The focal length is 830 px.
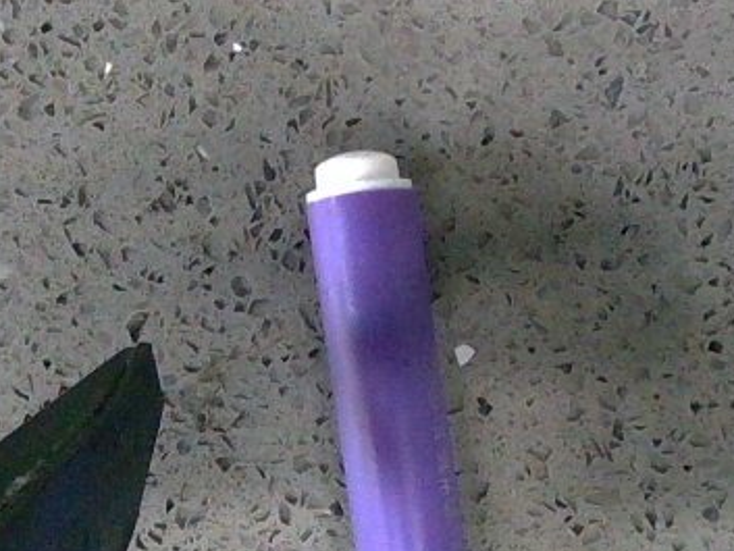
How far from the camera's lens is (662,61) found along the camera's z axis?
5.02 inches

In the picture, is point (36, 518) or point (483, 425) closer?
point (36, 518)

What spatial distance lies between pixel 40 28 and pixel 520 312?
3.52 inches

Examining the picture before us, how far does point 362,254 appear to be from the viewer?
117 millimetres

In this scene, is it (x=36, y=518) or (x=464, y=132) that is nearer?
(x=36, y=518)

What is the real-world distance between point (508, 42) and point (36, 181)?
0.256 feet

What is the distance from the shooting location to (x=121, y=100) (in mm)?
133

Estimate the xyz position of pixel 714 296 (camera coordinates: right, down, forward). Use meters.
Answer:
(0.054, 0.003, 0.126)

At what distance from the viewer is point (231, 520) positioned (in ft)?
0.428

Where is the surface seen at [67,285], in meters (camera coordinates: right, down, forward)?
(-0.046, 0.001, 0.132)

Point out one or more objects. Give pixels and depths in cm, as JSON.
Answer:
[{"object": "purple pen", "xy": [389, 468], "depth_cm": 11.8}]

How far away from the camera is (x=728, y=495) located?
0.413ft

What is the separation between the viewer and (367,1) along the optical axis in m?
0.131

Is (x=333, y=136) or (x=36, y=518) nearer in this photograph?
(x=36, y=518)

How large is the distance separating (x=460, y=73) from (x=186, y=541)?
8.4cm

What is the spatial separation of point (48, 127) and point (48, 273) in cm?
2.3

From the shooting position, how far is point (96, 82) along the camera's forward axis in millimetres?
133

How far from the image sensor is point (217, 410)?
0.429ft
